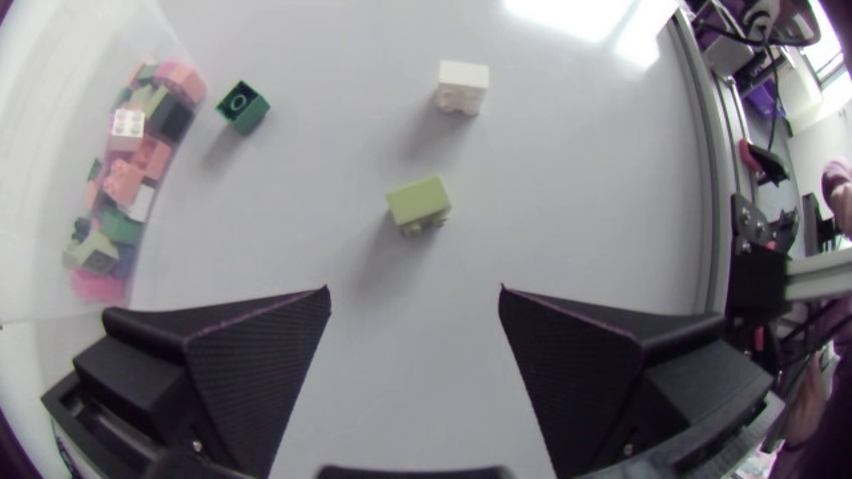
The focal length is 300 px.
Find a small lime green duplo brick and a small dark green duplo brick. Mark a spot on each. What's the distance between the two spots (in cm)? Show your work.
Small lime green duplo brick: at (420, 204), depth: about 15.9 cm
Small dark green duplo brick: at (241, 104), depth: about 19.5 cm
Difference in the image plane: about 15.8 cm
Depth difference = 19.5 - 15.9 = 3.6 cm
Total distance = sqrt(difference in the image plane^2 + depth difference^2) = sqrt(15.8^2 + 3.6^2) = 16.2 cm
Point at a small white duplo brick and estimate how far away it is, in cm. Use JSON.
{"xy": [462, 85], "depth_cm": 17.5}
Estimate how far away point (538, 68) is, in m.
0.212
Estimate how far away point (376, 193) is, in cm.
19.3
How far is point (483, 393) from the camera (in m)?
0.166
